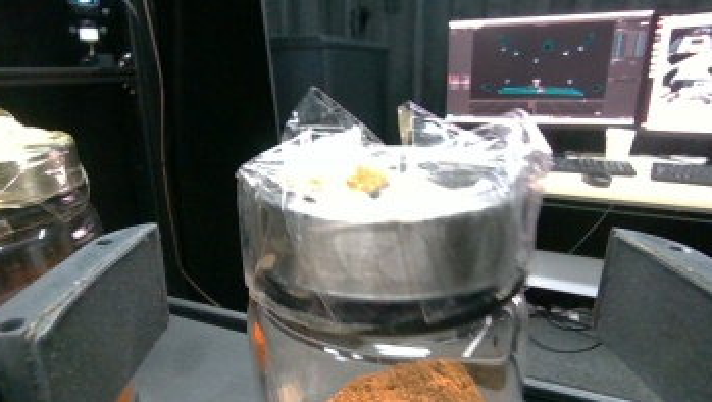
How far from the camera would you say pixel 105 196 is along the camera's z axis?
1291 millimetres

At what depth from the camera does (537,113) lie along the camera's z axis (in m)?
1.76

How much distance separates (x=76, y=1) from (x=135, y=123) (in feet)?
1.15

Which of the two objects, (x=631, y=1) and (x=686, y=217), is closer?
(x=686, y=217)

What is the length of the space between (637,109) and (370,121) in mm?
1028

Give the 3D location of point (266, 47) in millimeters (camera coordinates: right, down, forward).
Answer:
(-237, -403, 1164)

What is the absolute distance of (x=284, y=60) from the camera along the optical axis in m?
1.57

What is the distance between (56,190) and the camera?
0.13 m

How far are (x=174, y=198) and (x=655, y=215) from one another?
4.684 feet

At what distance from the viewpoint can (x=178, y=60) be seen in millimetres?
1255

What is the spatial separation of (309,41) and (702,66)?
1300 mm

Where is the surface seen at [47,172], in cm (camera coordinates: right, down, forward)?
(-9.0, -0.8, 12.5)

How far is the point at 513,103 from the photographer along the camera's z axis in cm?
178.5

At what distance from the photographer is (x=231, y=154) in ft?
4.23

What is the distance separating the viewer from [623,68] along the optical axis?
1.62 metres

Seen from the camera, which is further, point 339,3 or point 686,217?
point 339,3

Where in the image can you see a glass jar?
[386,300]

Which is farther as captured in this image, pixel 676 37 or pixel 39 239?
pixel 676 37
